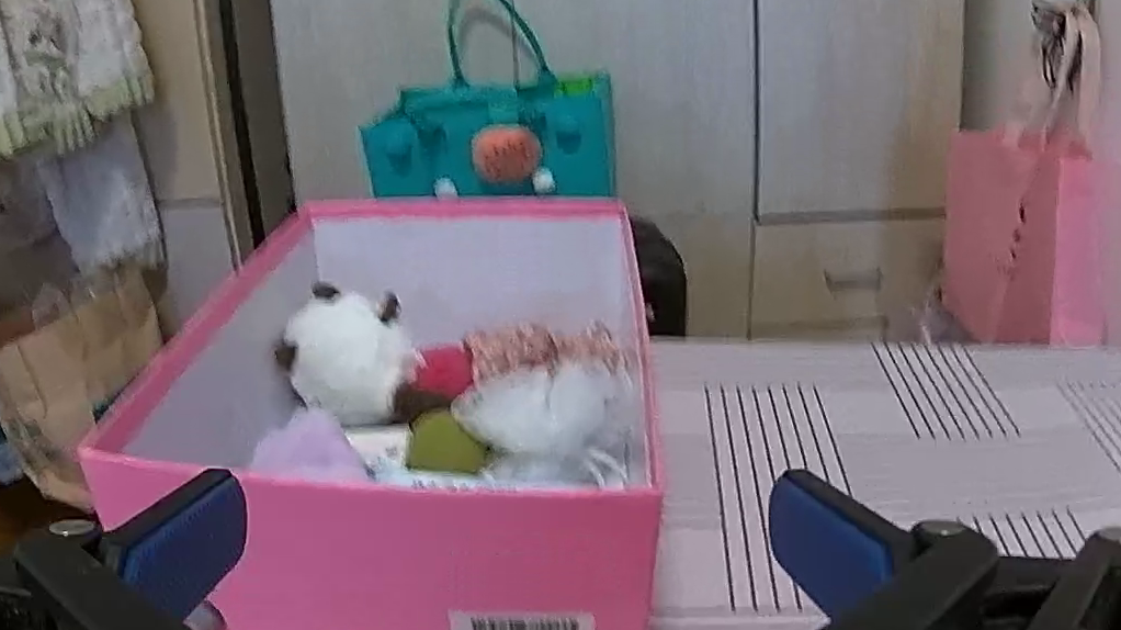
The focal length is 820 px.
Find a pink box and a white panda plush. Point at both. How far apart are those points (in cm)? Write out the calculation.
Pink box: pixel (380, 575), depth: about 26.3 cm
White panda plush: pixel (341, 356), depth: about 44.6 cm
Difference in the image plane: about 7.5 cm
Depth difference = 44.6 - 26.3 = 18.3 cm
Total distance = sqrt(difference in the image plane^2 + depth difference^2) = sqrt(7.5^2 + 18.3^2) = 19.8 cm
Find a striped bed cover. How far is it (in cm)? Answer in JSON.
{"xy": [983, 443], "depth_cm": 41.8}
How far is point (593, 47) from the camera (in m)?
1.129
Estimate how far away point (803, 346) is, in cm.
54.3
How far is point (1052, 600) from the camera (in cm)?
6.8
